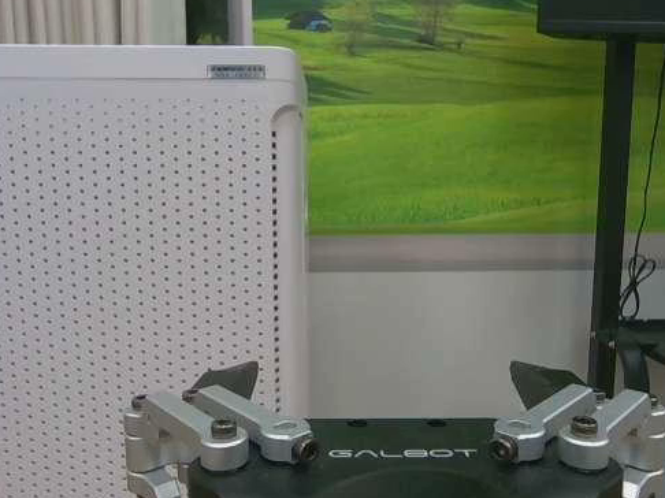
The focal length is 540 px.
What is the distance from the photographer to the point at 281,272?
705 mm

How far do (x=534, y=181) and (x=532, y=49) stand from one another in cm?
28.6

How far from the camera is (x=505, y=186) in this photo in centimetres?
119.0

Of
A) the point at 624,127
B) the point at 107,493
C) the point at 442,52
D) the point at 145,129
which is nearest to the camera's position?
the point at 145,129

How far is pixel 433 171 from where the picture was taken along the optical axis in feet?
3.91

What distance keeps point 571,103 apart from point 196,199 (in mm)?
884

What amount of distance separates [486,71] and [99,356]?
0.94m

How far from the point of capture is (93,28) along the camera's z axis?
1020mm

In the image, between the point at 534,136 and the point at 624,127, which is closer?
the point at 624,127

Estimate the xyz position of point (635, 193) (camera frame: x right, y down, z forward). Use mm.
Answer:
(685, -125, 1180)

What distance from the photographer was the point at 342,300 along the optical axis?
123.6 centimetres

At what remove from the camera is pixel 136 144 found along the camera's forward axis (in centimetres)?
68.1

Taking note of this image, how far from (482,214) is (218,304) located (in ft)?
2.33

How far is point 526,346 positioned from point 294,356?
719 millimetres

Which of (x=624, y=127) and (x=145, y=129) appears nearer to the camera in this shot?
(x=145, y=129)

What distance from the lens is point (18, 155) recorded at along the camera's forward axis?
687 millimetres

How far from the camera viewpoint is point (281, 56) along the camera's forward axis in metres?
0.67

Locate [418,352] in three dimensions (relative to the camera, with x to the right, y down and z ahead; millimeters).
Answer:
(200, 241, 1246)

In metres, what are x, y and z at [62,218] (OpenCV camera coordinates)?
(-0.341, -0.039, 0.695)

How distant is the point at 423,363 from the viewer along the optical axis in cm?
124.9

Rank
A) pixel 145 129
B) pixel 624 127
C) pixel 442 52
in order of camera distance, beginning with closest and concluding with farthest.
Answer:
pixel 145 129, pixel 624 127, pixel 442 52

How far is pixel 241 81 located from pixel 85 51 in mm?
192

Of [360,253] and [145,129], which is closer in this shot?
[145,129]
